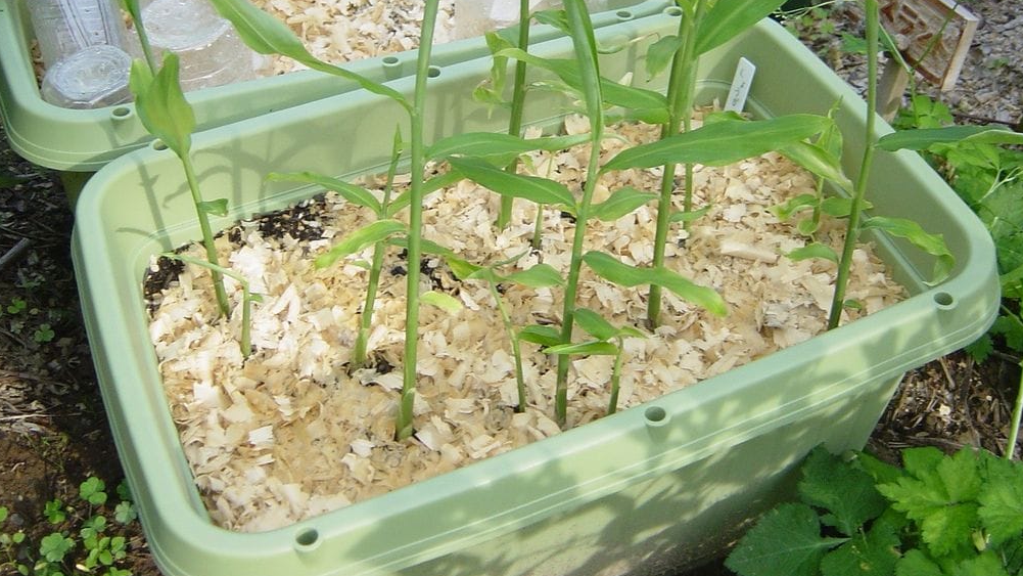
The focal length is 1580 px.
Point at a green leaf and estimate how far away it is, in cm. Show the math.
Pixel: (719, 143)
Edges: (604, 168), (825, 123)
Apparent span = sqrt((825 - 604)^2 + (168 - 123)^2) = 226 px
True span ≈ 15.3 cm
Distance from the camera = focal length * true span / apparent span = 1580 * 15.3 / 226 = 107.0 cm
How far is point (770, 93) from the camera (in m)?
1.40
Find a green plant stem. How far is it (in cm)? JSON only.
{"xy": [870, 143], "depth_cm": 115.0}
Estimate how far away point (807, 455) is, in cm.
123.2
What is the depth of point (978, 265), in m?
1.19
